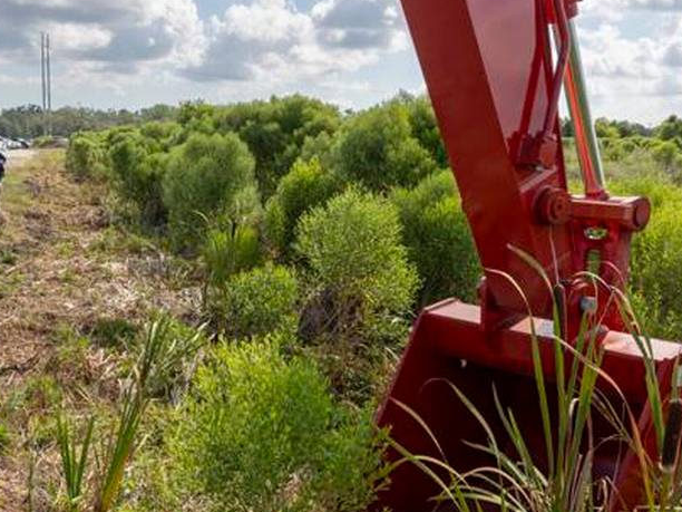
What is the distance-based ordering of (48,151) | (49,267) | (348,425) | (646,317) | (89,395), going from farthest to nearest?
(48,151) → (49,267) → (89,395) → (646,317) → (348,425)

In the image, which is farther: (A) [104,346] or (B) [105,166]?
(B) [105,166]

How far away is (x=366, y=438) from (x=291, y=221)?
8776 mm

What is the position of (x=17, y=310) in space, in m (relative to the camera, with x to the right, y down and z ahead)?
(-3.64, 0.61, 10.67)

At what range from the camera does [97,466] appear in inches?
166

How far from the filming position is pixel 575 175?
13.0 m

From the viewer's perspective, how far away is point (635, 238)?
7.14 meters

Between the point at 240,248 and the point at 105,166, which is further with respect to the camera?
the point at 105,166

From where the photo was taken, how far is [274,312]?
8.24 m

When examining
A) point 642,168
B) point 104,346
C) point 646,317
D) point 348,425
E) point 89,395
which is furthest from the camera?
point 642,168

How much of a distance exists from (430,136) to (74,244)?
7058 mm

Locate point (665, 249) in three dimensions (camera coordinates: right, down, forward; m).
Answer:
(2.16, -0.04, 6.87)

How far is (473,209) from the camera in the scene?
390 cm

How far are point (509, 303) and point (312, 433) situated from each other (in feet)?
4.34

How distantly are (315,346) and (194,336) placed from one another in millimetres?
1806

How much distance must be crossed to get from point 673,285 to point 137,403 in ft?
14.2

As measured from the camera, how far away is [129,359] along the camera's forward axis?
7.98 meters

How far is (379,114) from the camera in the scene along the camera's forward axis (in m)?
13.1

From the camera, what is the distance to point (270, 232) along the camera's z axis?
11.8 meters

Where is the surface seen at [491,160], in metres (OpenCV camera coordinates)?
(0.56, -0.36, 3.78)

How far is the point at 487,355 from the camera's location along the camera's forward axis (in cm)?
408

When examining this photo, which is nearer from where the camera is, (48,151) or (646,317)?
(646,317)

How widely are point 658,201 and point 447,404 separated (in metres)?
4.75
